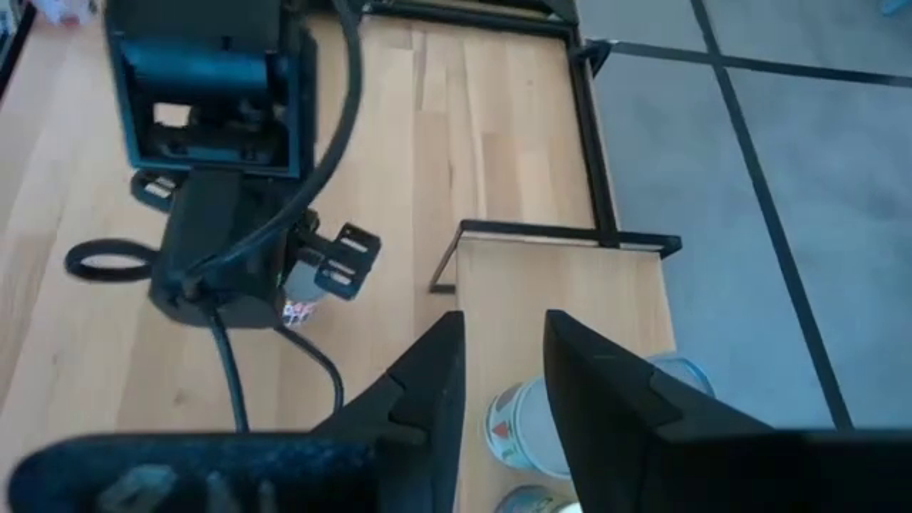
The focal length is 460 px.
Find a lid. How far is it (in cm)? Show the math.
Position in the image: (536, 429)
Edge pixels: (525, 390), (548, 473)
Apparent span = √((548 − 525)² + (473 − 390)²) = 86 px
Actual span ≈ 5.0 cm
Depth = focal length × actual span / apparent span = 460 × 5.0 / 86 = 26.7 cm
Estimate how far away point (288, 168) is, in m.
0.234
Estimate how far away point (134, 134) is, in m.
0.208
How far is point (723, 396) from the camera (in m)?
1.484
